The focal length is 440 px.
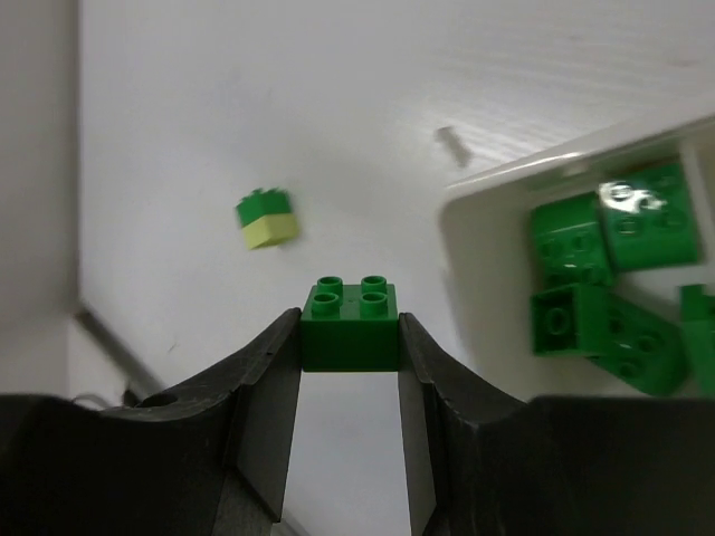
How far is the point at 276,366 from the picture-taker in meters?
0.102

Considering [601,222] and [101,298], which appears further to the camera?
[101,298]

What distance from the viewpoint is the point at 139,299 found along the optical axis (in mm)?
562

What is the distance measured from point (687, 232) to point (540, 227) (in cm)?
6.2

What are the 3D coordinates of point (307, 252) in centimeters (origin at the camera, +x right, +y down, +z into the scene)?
(-4.9, -1.0, 36.1)

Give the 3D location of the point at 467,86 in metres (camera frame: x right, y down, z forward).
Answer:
(0.059, -0.106, 0.259)

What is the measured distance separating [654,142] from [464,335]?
9.6 centimetres

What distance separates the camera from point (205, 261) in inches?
17.88

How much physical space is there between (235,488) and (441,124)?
0.245m

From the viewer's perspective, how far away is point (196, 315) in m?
0.482

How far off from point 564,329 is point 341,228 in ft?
0.598

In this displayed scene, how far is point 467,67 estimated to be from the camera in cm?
25.7

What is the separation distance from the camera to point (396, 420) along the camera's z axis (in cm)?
33.2

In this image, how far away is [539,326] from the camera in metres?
0.217

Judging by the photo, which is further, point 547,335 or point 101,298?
point 101,298

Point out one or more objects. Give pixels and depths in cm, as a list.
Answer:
- square dark green lego (349, 333): 13.7 cm
- green-on-lime lego (266, 218): 34.1 cm

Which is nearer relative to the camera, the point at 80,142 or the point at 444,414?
the point at 444,414

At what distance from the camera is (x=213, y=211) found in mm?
431
